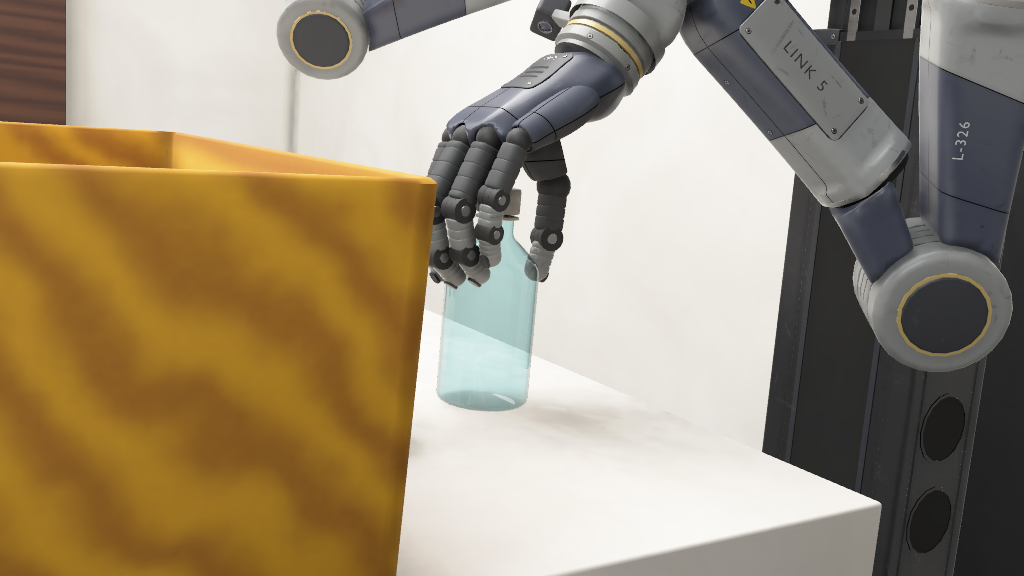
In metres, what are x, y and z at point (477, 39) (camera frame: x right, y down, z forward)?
(-0.077, -0.558, 2.203)

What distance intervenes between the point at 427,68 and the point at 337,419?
2.178 metres

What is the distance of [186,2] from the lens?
297.4 cm

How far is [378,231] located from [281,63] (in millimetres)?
3018

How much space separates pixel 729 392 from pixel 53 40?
214.7 centimetres

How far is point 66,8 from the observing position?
9.202 feet

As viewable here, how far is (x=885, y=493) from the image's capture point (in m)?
0.868

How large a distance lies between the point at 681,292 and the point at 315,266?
1.396 m

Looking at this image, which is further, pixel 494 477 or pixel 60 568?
pixel 494 477

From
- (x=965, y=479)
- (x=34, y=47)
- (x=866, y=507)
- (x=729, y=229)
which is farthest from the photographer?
(x=34, y=47)

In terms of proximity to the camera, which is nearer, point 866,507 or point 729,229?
point 866,507

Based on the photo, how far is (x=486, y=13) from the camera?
216.8cm

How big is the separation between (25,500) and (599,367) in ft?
5.287

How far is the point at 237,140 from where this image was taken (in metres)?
3.129

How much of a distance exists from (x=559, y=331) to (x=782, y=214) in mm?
617

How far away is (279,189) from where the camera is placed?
290 millimetres

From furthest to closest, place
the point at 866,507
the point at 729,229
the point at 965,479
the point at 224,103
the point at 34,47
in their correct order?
1. the point at 224,103
2. the point at 34,47
3. the point at 729,229
4. the point at 965,479
5. the point at 866,507

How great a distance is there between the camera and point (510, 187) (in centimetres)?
56.4

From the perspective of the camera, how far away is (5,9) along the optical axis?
263.0 centimetres

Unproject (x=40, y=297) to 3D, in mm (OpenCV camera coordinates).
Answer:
(-126, 3, 262)

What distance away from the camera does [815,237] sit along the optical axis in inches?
36.40

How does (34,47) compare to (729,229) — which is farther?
(34,47)

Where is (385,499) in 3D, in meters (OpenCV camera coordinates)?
(-0.043, 0.072, 0.332)
